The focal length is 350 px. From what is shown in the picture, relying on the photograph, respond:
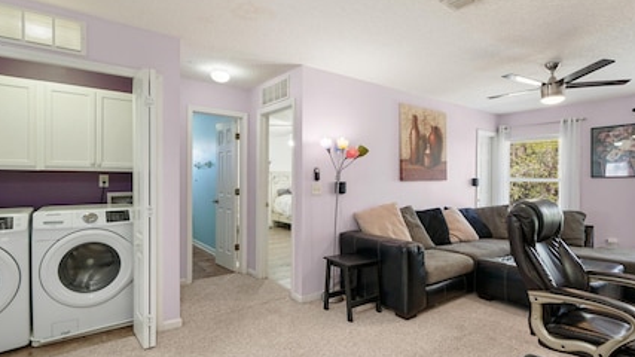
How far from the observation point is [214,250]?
537 centimetres

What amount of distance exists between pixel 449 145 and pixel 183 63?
3758mm

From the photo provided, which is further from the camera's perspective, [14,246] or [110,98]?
[110,98]

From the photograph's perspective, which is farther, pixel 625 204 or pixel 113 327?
pixel 625 204

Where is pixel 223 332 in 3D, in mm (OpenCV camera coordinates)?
(-753, 1273, 2959)

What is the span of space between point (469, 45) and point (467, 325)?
8.11 feet

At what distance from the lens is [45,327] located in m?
2.79

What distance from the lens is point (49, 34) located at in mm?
2584

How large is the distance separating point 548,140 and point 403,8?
4401mm

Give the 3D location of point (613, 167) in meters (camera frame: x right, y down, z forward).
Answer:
(4.18, -0.16, 4.51)

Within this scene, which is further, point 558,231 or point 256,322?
point 256,322

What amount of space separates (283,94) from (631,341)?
3.46 m

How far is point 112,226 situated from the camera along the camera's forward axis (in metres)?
3.01

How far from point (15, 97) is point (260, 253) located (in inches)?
108

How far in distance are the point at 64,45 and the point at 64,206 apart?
61.6 inches

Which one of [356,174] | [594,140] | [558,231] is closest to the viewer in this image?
[558,231]

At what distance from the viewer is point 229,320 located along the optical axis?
126 inches

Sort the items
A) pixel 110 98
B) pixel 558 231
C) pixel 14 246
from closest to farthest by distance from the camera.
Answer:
1. pixel 558 231
2. pixel 14 246
3. pixel 110 98

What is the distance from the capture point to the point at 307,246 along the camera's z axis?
363cm

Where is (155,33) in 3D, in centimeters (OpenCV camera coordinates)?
(-130, -119, 295)

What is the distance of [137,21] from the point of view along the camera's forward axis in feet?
9.07

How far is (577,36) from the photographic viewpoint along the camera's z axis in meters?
2.66

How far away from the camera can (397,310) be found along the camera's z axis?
3.16 meters
